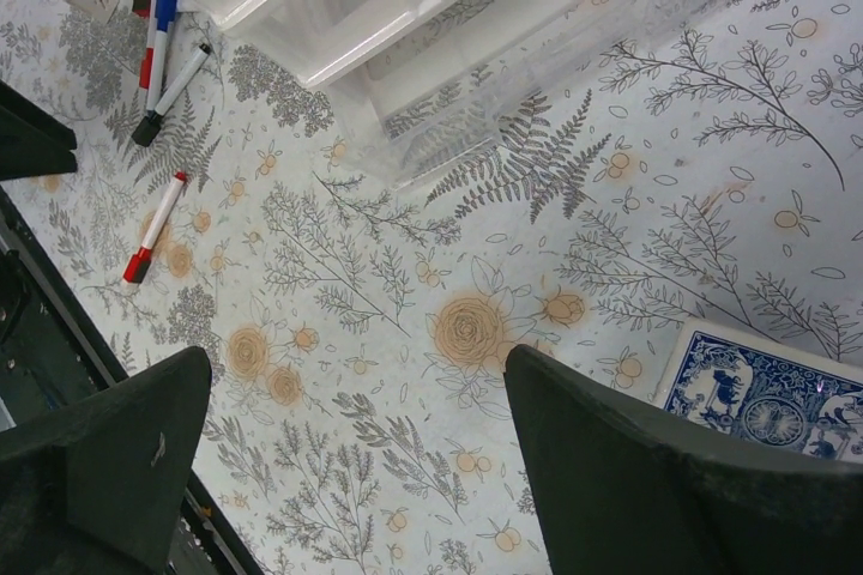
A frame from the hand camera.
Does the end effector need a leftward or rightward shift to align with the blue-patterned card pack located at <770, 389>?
right
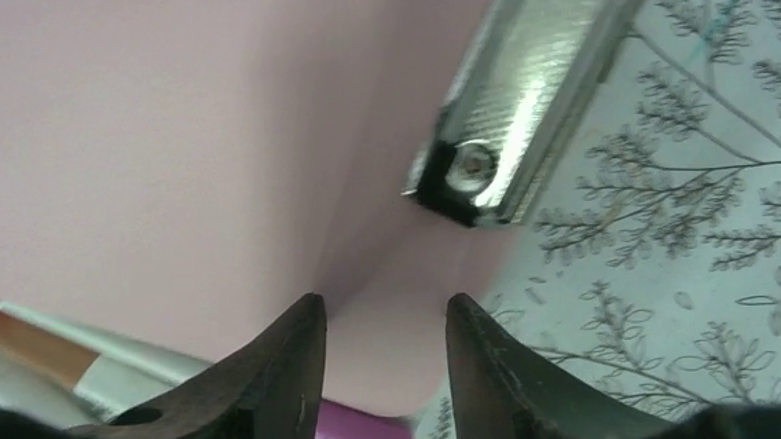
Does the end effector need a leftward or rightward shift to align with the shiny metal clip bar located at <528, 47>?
right
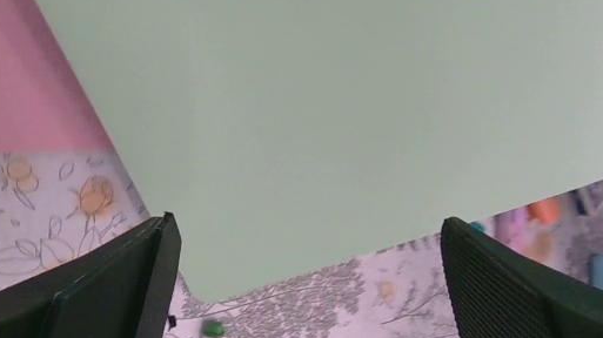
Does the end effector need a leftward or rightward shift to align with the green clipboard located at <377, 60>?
right
